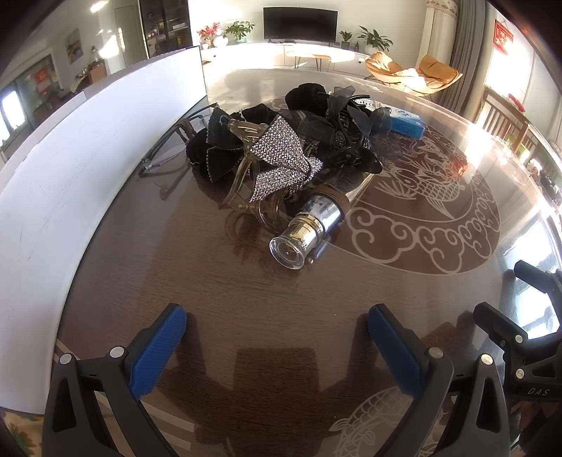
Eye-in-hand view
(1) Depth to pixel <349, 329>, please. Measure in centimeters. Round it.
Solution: 11 cm
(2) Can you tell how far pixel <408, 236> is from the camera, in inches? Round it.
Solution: 6 in
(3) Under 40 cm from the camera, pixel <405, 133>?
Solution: yes
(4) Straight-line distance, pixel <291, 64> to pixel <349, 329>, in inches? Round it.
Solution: 112 in
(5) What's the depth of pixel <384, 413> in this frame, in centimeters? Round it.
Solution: 8 cm
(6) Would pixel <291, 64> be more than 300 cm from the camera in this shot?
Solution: no
